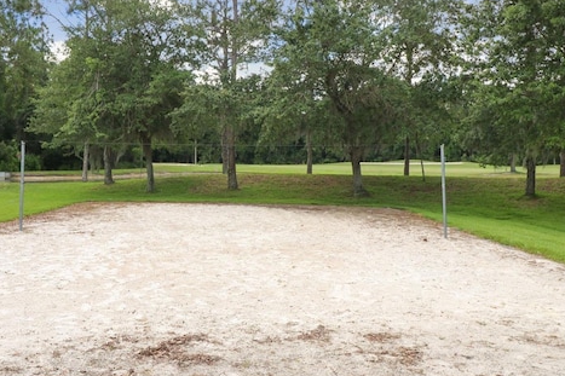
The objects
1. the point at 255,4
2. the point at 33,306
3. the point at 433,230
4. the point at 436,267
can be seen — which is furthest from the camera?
the point at 255,4

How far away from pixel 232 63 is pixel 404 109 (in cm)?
788

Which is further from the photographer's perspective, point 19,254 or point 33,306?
point 19,254

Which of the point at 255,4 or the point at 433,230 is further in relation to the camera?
the point at 255,4

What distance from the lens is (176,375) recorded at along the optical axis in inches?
146

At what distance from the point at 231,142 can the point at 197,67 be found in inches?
153

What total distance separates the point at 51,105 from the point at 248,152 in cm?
2912

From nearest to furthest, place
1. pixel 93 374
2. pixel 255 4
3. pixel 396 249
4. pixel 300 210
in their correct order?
pixel 93 374, pixel 396 249, pixel 300 210, pixel 255 4

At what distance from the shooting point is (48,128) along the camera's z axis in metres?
27.9

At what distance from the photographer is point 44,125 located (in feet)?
91.7

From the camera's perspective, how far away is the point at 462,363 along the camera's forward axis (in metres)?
4.08

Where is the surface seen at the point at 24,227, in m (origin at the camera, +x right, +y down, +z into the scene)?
(-6.27, 0.97, 11.75)

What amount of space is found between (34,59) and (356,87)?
24.4 metres

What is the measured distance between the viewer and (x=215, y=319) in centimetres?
512

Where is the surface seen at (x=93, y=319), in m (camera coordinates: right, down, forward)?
(-1.96, 1.37, 5.05)

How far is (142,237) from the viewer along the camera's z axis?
1047 cm

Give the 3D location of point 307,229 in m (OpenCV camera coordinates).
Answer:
(0.62, 1.00, 12.04)

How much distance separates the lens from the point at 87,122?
2034 cm

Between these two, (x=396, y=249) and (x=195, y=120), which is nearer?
(x=396, y=249)

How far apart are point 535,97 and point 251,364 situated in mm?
14099

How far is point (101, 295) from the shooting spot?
19.5ft

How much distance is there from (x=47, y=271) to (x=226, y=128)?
1549 centimetres

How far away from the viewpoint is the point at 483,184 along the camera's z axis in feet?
77.9
